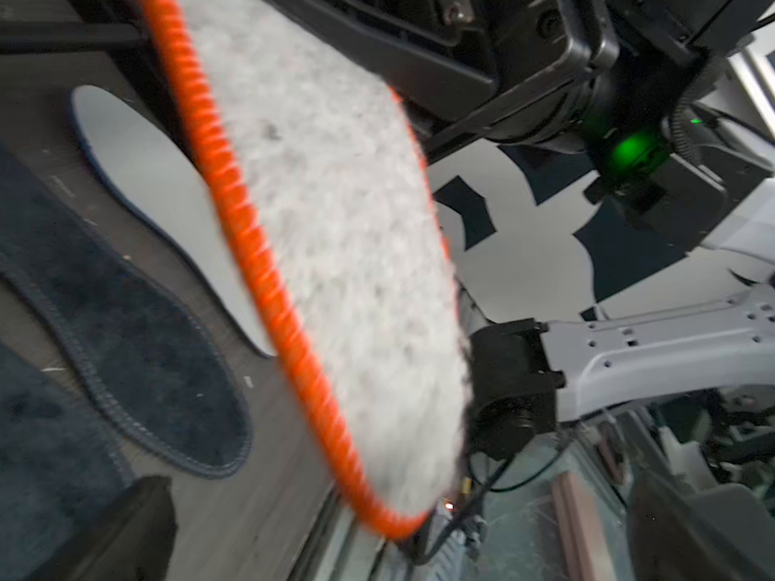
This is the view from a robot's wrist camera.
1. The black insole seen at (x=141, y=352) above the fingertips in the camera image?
Yes.
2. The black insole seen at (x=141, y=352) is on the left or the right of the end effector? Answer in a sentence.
The side of the gripper that the black insole seen at (x=141, y=352) is on is the left.
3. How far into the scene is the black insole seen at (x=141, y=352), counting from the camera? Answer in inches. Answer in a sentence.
The distance from the camera to the black insole seen at (x=141, y=352) is 11.2 in.
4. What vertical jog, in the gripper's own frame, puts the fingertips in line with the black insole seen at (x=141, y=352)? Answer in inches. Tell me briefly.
Shift 3.9 in down.
